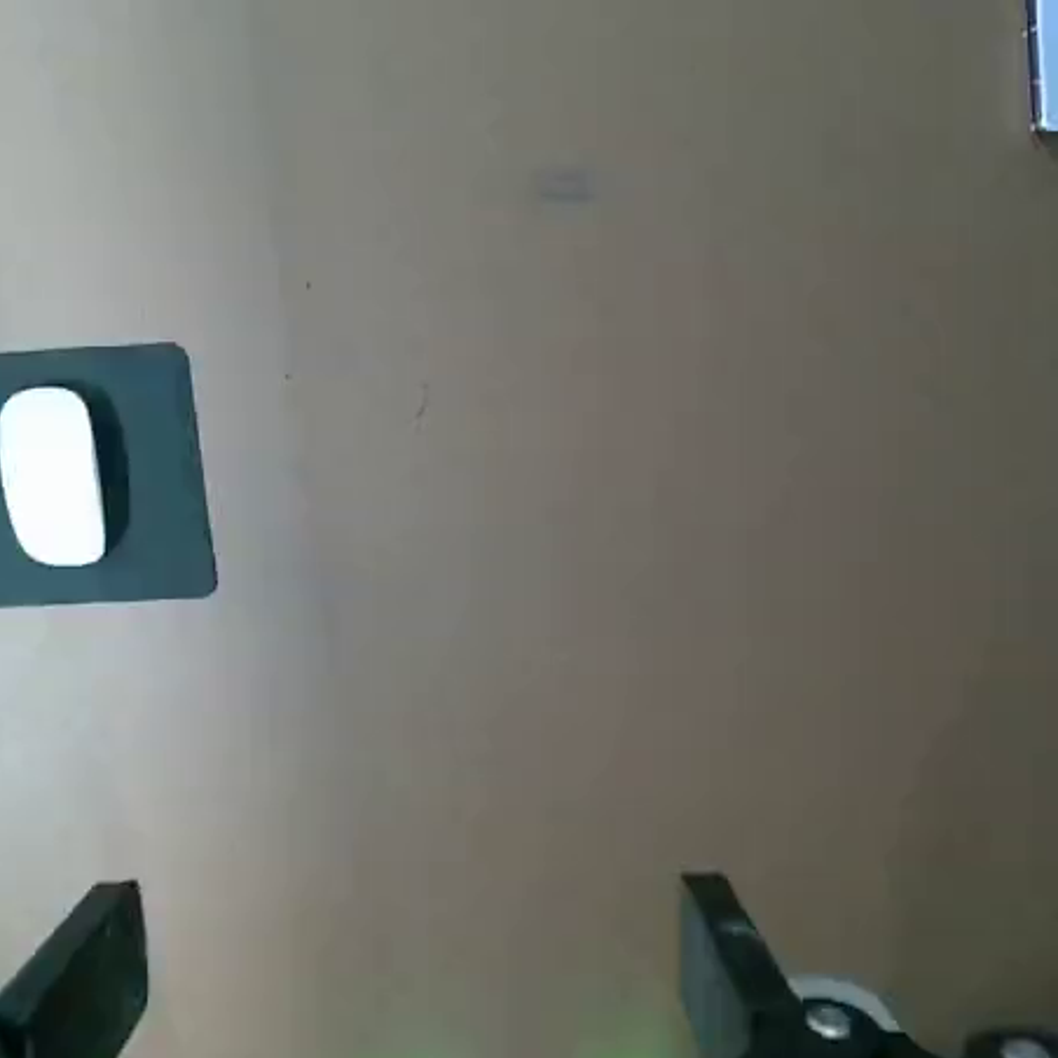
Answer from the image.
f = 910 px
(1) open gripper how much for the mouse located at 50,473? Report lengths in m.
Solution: about 0.061 m
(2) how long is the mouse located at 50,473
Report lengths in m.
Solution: about 0.113 m
